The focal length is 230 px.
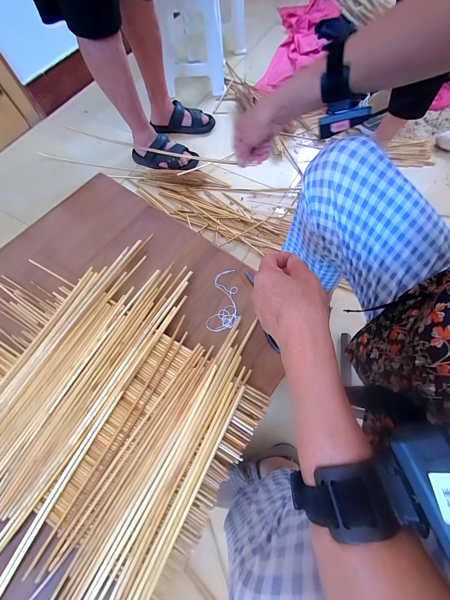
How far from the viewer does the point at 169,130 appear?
1.052 m

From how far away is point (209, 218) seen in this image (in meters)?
0.855

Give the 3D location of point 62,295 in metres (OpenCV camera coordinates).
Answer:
(-0.338, -0.009, 0.486)

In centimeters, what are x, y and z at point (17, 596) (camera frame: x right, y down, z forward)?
(-28.1, 40.1, 31.6)

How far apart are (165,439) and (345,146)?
0.514 meters

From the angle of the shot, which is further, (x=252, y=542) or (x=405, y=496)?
(x=252, y=542)

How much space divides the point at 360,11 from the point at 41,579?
1.919m

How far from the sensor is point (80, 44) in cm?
61.8

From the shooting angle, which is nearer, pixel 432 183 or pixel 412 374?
pixel 412 374

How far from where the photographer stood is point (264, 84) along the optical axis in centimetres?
115.8

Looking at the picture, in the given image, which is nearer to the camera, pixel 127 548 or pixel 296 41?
pixel 127 548

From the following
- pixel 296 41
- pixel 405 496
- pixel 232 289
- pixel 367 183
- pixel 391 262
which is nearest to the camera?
pixel 405 496

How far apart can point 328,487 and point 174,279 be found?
16.03 inches

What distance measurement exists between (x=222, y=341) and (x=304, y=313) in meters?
0.266

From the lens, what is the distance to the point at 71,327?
0.443 m

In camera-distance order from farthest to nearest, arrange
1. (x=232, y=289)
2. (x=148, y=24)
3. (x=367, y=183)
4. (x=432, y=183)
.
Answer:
(x=432, y=183), (x=148, y=24), (x=232, y=289), (x=367, y=183)

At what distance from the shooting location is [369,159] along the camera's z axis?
0.317 meters

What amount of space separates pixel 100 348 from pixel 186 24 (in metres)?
1.492

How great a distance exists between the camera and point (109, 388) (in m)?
0.406

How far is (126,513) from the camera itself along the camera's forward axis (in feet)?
1.138

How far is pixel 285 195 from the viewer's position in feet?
2.926

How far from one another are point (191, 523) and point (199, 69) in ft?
5.272

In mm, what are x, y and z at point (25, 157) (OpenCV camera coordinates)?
(-832, -598, 974)
